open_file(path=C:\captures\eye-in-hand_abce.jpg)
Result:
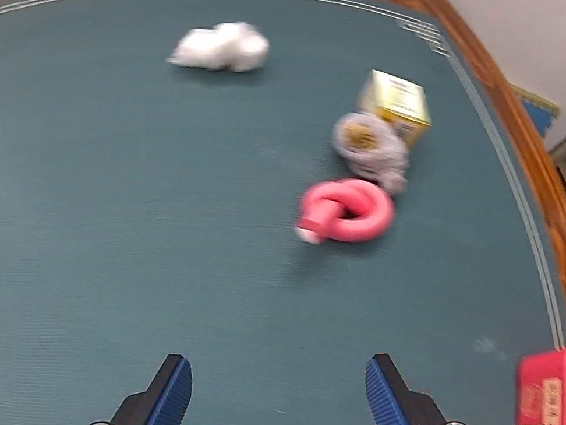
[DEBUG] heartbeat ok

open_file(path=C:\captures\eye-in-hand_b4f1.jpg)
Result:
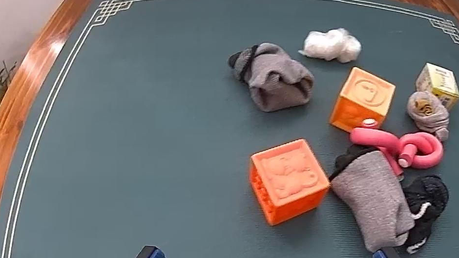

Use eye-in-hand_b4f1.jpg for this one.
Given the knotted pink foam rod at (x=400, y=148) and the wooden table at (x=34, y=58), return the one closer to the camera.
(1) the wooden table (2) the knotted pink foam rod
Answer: 2
